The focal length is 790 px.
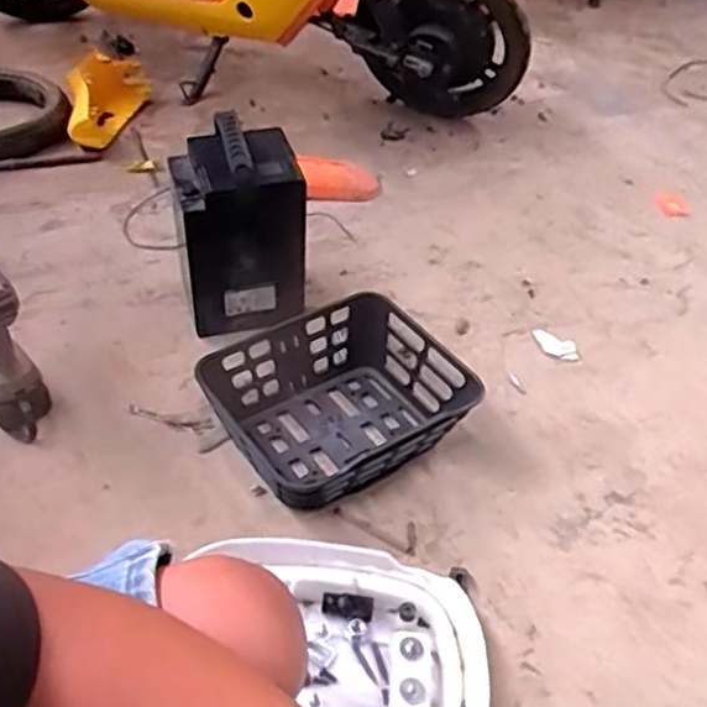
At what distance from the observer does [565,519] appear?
107.5 cm

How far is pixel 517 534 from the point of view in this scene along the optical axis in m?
1.051

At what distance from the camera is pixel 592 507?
1096mm

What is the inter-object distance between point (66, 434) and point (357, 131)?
1080mm

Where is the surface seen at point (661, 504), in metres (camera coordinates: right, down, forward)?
(0.424, 0.209, 1.111)

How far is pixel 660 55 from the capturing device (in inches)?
95.30

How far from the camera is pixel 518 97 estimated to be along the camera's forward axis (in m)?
2.084

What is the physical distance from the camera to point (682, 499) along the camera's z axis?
3.681 ft

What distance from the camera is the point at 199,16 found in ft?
5.723

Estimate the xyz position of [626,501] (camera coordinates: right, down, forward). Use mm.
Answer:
(375, 204, 1109)

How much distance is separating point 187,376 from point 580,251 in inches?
32.31

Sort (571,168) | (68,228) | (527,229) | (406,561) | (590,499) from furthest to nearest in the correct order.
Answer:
(571,168) → (527,229) → (68,228) → (590,499) → (406,561)

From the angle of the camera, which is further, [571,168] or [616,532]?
[571,168]

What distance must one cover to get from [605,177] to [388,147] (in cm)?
48.7

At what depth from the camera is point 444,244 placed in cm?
153.7

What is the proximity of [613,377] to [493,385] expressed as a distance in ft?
0.696

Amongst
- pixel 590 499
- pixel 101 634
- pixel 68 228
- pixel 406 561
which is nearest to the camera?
pixel 101 634

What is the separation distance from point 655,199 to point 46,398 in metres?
1.330

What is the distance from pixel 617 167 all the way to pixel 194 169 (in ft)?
3.668

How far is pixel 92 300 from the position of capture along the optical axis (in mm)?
1301

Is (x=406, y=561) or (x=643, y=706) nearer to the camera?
(x=643, y=706)

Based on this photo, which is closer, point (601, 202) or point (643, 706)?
point (643, 706)

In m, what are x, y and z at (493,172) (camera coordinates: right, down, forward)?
(0.307, -0.397, 1.771)
